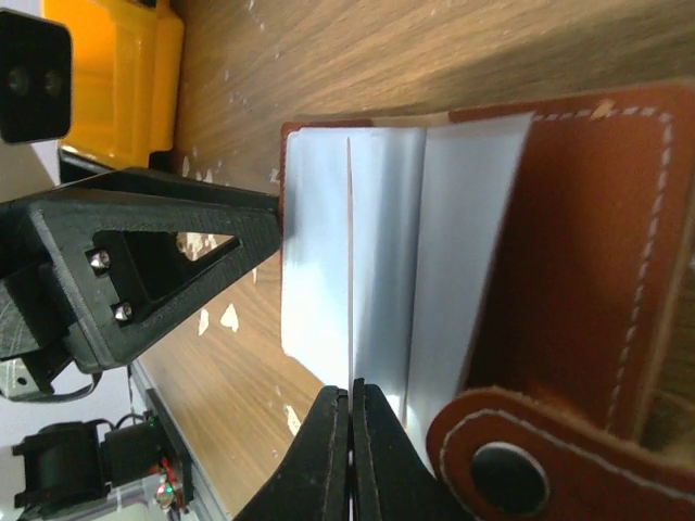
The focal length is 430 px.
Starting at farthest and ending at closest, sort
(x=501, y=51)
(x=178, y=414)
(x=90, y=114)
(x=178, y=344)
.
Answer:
(x=178, y=414) > (x=178, y=344) > (x=90, y=114) > (x=501, y=51)

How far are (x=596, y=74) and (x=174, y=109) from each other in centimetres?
31.6

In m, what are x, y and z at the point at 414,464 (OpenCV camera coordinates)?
(0.009, 0.029, 0.060)

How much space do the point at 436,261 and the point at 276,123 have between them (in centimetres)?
11.9

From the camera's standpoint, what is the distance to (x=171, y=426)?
490mm

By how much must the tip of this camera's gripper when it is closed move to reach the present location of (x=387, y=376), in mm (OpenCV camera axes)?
(11, 2, 34)

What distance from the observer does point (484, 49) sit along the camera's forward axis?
10.3cm

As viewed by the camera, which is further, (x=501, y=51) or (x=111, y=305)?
(x=111, y=305)

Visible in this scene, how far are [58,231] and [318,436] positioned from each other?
4.75 inches

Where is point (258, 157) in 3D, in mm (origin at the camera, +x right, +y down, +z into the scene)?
(-46, -53, 217)

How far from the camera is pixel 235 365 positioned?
28.3 centimetres

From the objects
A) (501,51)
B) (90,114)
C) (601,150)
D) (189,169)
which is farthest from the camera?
(90,114)

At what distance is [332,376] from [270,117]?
0.125m

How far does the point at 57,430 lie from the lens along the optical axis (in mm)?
440

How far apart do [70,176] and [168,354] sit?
8.38 inches

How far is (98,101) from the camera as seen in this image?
371mm

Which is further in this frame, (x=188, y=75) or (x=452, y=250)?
(x=188, y=75)

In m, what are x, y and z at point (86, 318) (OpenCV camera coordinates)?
(-0.092, 0.020, 0.148)

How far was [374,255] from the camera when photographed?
127 millimetres

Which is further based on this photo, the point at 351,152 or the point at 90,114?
the point at 90,114

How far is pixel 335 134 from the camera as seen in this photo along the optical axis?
5.42 inches

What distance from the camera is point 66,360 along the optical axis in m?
0.158

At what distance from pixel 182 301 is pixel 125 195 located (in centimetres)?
4.3

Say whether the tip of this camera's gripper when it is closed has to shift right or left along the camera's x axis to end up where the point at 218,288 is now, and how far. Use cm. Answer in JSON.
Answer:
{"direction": "left", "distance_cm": 5.1}

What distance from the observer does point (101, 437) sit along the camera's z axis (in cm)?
49.2

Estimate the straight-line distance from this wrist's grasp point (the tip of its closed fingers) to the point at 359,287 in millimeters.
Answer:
45

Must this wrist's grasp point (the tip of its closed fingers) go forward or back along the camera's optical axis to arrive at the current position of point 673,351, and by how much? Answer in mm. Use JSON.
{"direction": "back", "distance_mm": 18}
